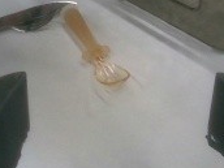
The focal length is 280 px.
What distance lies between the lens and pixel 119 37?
11.36 inches

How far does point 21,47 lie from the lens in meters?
0.289

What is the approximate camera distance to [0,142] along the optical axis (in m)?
0.076

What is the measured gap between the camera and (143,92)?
0.783 feet

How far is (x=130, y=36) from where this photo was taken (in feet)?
0.945

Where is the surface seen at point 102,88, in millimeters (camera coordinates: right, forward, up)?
(-9, 245, -3)

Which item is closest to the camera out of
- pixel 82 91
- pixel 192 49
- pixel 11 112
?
pixel 11 112

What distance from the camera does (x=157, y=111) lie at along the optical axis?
0.225 metres

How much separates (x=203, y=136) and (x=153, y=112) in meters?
0.040

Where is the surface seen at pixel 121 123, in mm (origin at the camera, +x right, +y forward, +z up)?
(7, 221, -30)

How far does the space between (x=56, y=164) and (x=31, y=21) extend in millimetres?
178

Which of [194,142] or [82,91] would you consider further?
[82,91]

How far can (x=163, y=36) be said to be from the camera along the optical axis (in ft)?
0.934

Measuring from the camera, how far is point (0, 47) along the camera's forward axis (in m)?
0.291

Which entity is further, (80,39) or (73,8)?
(73,8)

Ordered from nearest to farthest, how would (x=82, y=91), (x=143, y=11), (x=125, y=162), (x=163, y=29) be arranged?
(x=125, y=162) → (x=82, y=91) → (x=163, y=29) → (x=143, y=11)

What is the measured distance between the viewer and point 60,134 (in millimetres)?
217

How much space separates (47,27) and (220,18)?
0.175 m

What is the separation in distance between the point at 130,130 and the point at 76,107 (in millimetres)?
49

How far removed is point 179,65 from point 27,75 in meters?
0.138

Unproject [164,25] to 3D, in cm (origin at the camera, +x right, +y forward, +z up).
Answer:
(5.4, 29.5, 6.1)

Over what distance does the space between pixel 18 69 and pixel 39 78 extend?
26mm
